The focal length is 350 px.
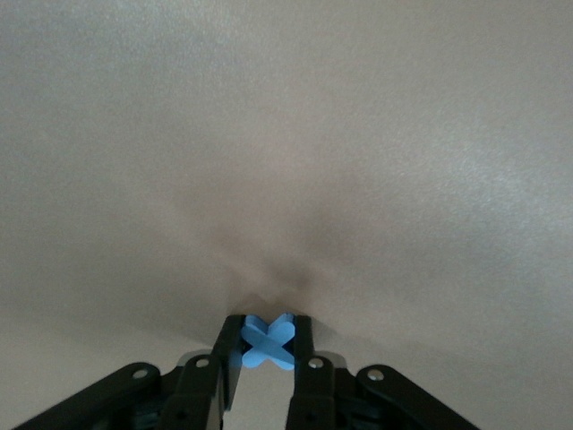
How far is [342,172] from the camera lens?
14.1 cm

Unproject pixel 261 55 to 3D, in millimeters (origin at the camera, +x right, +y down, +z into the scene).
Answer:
(-10, -61, 130)

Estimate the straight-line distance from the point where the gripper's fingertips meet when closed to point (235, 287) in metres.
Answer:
0.036

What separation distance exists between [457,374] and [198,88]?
0.566 ft

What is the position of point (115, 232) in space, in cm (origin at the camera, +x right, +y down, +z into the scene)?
(-7.5, 0.6, 14.8)

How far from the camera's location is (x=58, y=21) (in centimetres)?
12.7

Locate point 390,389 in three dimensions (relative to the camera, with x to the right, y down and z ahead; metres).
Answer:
(0.030, 0.051, 0.103)

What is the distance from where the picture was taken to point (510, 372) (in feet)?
0.539

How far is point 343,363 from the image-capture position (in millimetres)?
159

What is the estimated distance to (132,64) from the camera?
0.428 feet

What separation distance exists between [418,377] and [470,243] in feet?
0.228

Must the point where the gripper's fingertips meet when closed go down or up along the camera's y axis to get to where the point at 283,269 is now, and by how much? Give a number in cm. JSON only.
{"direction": "up", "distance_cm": 4.0}

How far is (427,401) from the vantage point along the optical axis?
97 millimetres

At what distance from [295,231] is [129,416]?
86 millimetres

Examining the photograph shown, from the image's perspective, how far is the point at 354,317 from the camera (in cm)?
15.7

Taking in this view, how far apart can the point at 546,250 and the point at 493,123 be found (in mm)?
61

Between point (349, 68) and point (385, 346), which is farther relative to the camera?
point (385, 346)

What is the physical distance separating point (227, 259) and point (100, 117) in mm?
76

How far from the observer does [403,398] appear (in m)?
0.098

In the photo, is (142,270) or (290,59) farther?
(142,270)

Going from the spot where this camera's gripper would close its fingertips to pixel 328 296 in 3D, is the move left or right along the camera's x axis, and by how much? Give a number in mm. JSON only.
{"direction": "right", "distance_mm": 28}

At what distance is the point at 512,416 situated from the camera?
0.171m

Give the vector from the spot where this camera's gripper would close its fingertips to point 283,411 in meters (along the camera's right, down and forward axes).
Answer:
(0.007, 0.033, 0.006)

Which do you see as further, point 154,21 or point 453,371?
point 453,371

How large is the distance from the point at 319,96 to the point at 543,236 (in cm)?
11.2
